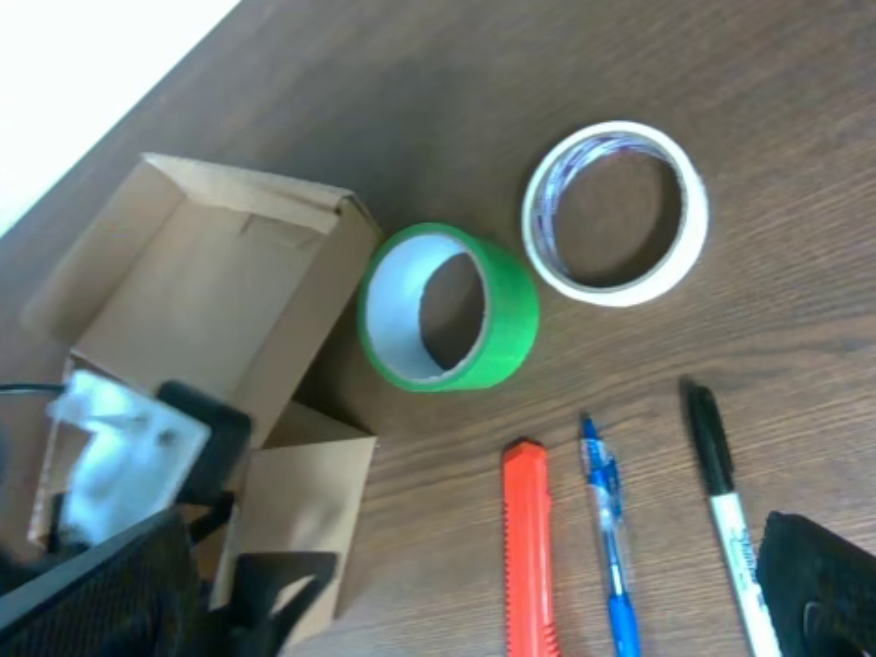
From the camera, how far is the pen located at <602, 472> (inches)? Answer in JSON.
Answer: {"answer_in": 12.2}
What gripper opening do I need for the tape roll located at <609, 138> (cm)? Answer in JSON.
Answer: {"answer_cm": 9.2}
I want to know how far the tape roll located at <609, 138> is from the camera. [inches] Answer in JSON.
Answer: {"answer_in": 12.2}
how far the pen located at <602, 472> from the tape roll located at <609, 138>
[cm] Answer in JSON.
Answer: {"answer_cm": 17.2}
